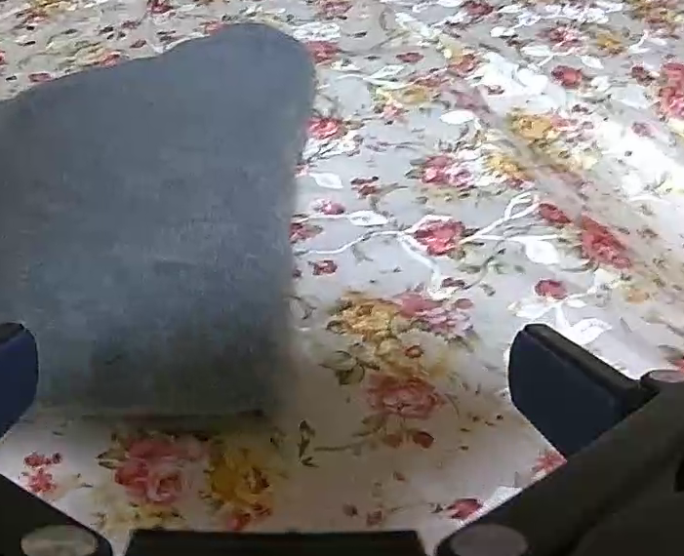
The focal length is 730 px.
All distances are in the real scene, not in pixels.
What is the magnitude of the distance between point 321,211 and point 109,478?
0.15m

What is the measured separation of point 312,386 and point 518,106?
0.24m

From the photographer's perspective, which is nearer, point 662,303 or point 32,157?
point 662,303

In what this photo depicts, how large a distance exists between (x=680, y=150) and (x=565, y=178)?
0.273 feet

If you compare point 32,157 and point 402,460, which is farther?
point 32,157

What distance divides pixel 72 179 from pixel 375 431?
15.5 cm

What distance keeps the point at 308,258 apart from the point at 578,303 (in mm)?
109

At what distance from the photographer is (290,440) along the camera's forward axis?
0.752ft

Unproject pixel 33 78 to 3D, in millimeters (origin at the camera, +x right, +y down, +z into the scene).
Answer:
(-202, -127, 434)

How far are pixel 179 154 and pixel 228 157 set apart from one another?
21 millimetres

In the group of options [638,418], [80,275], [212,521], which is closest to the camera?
[638,418]

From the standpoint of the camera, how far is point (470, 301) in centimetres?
27.3

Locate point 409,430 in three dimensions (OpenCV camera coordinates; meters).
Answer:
(0.022, 0.049, 0.231)

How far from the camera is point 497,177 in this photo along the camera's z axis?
0.33 metres

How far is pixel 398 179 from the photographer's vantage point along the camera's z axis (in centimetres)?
33.7

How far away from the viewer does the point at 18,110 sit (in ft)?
1.14

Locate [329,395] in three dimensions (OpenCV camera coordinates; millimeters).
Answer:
(-4, 39, 242)

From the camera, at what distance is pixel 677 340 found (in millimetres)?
246

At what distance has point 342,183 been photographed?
337 mm

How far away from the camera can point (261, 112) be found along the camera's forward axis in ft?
1.04

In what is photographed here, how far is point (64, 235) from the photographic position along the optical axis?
10.01 inches

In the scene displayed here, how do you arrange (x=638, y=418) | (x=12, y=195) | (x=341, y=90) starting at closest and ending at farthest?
(x=638, y=418) < (x=12, y=195) < (x=341, y=90)

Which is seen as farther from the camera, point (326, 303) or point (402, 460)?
point (326, 303)
